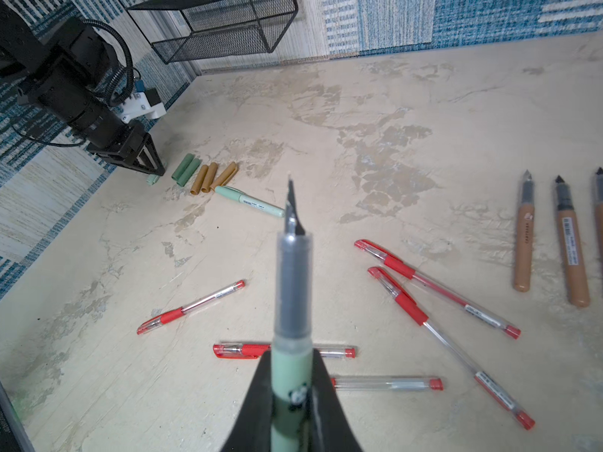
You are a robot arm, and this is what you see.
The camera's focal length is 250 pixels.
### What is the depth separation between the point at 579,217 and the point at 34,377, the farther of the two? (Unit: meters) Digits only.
0.093

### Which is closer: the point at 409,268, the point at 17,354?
point at 409,268

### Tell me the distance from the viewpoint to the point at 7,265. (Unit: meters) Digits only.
0.503

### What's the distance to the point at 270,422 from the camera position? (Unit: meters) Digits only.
0.069

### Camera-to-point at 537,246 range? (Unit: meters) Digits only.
0.241

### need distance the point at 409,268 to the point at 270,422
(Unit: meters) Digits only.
0.219

